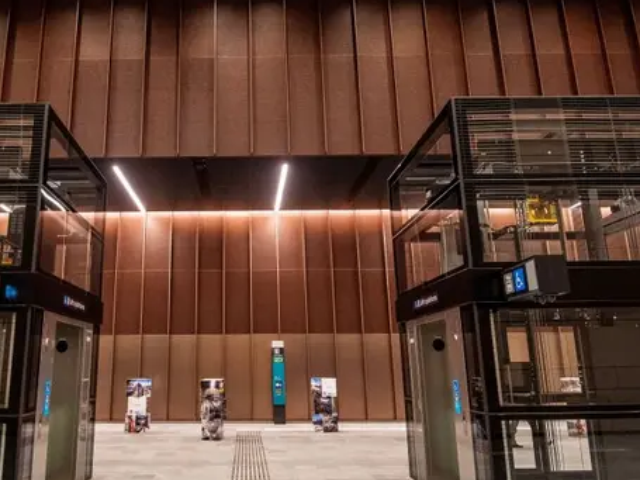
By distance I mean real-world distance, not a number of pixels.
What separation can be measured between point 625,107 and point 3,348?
8255 mm

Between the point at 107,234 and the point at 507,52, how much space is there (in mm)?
12027

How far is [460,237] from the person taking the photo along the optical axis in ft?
23.4

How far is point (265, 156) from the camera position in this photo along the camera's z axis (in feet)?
41.8

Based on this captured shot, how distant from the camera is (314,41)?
44.7 feet

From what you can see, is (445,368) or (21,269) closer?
(21,269)

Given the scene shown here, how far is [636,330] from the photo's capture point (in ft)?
23.4

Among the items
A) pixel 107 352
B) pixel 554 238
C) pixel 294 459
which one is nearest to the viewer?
pixel 554 238

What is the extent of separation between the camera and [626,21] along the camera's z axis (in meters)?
14.9

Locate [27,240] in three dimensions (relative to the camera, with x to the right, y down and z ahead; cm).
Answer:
(-345, 0, 617)

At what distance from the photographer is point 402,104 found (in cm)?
1346

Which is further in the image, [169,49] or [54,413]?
[169,49]

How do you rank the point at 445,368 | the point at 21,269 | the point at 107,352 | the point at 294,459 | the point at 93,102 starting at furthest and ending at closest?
the point at 107,352, the point at 93,102, the point at 294,459, the point at 445,368, the point at 21,269

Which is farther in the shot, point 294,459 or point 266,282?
point 266,282

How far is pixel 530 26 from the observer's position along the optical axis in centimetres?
1445

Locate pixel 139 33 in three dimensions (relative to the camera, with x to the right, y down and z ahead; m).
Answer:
(-4.50, -5.16, 13.13)

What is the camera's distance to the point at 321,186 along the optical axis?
1487 cm

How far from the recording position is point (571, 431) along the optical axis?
6.67 meters

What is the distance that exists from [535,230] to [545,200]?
1.32ft

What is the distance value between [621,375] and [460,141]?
323 centimetres

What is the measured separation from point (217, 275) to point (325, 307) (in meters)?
3.34

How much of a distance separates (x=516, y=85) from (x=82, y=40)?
35.3ft

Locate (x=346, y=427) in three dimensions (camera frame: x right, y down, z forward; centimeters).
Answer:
(61, 490, 1519)
